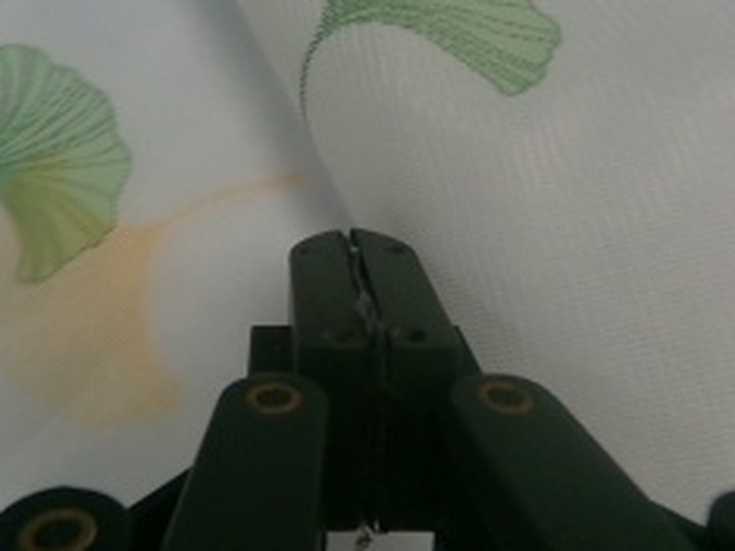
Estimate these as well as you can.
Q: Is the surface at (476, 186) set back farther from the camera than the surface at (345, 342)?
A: yes
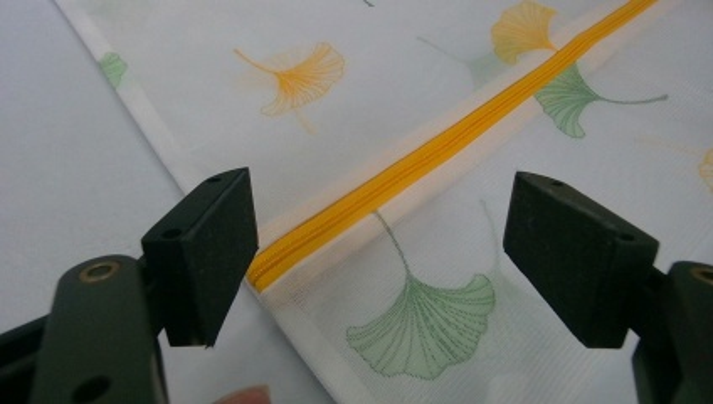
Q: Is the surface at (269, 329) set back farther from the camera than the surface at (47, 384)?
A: yes
